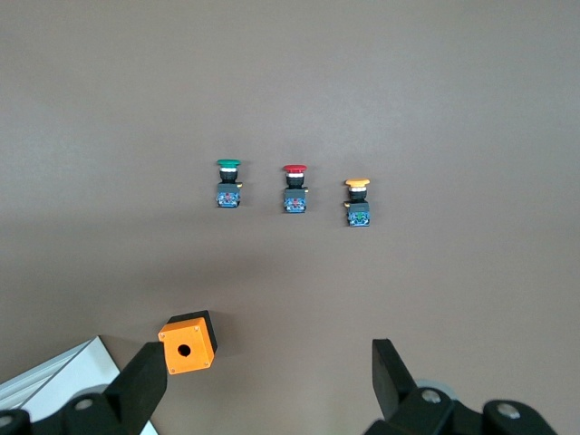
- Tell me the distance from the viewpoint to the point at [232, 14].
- 551 mm
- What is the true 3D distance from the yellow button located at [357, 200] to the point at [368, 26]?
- 278 mm
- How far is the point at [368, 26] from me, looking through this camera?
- 553 mm
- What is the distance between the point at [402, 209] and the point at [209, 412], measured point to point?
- 528 mm
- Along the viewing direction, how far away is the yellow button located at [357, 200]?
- 588 mm
